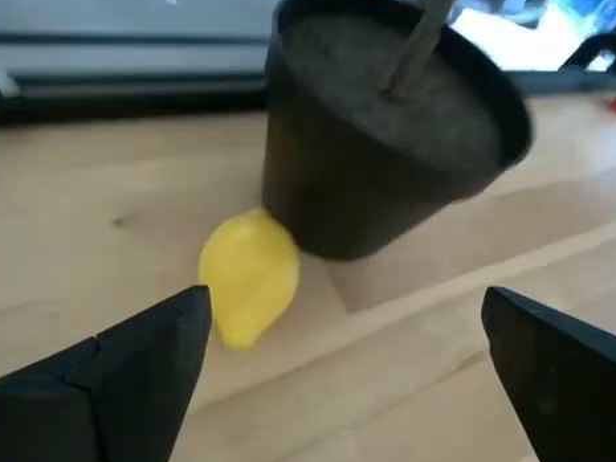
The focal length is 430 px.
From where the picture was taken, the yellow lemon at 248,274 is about 189mm away.
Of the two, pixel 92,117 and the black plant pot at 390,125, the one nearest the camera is the black plant pot at 390,125.
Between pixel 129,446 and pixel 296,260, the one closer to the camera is pixel 129,446.
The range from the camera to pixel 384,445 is 195mm.
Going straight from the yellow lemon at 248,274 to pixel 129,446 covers 122mm.
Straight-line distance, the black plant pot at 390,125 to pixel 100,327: 154mm.
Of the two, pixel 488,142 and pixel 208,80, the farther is pixel 208,80.
